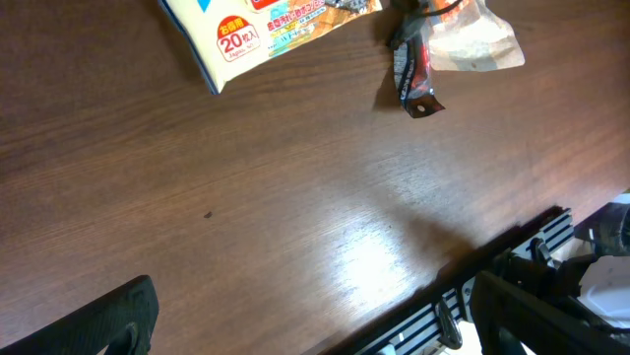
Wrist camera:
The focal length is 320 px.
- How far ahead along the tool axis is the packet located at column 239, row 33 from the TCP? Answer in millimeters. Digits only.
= 253
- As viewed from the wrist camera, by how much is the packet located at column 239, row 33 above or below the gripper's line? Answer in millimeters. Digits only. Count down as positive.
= -63
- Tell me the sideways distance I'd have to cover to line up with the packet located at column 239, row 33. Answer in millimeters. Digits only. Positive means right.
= -70
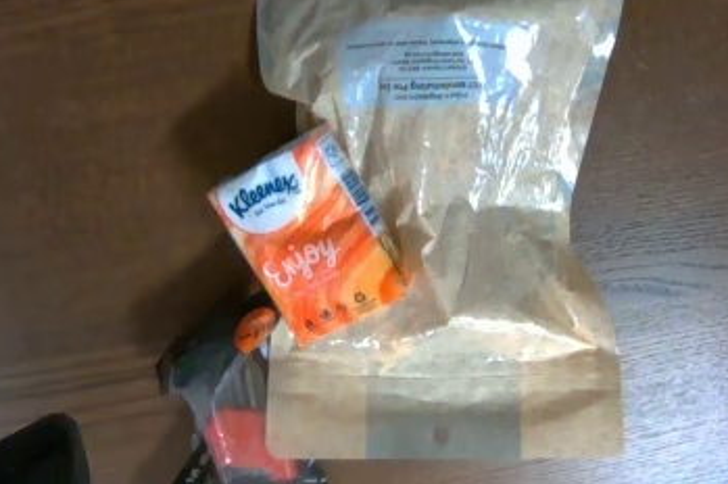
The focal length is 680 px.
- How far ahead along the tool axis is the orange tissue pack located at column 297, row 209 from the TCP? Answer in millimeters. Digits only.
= 165
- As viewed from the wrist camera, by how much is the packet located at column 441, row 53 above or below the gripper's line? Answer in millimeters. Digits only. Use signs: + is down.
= -17
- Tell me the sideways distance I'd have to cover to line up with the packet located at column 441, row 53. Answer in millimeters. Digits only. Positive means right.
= +11
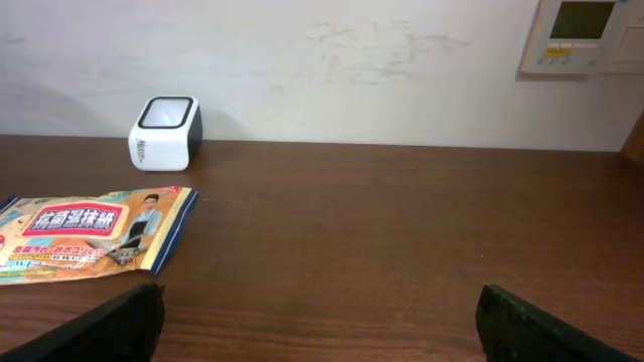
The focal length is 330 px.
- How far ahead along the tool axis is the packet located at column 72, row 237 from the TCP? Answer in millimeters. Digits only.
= 199
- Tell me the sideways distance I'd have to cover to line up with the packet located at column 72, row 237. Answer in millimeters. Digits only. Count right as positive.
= -250
